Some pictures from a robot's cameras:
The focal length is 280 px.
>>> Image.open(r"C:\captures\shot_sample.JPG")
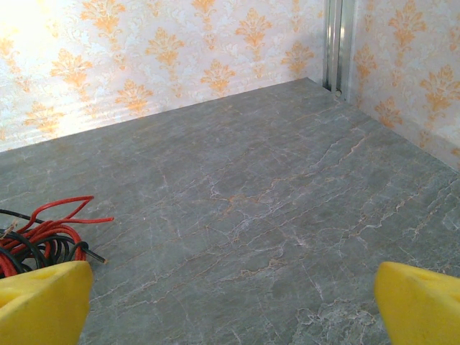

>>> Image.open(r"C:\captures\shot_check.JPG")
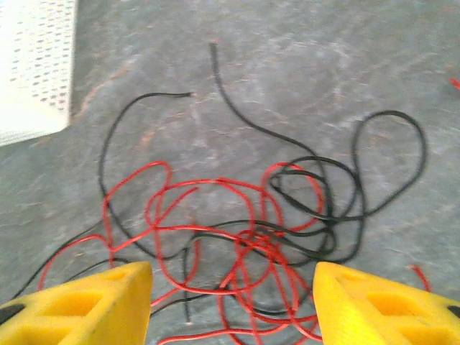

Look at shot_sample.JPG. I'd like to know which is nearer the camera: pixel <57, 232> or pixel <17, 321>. pixel <17, 321>
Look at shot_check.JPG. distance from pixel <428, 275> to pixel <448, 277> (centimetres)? 1.1 cm
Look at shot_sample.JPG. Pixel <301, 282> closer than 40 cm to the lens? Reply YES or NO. YES
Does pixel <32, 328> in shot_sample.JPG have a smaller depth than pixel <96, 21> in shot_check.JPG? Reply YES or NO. YES
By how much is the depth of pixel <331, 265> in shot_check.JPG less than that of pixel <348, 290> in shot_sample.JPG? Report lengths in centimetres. 10.0 cm
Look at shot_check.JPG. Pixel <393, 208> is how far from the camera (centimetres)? 20.9 cm
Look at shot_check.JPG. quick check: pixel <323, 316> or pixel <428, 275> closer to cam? pixel <323, 316>
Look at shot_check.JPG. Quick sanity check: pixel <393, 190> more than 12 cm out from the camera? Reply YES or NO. YES
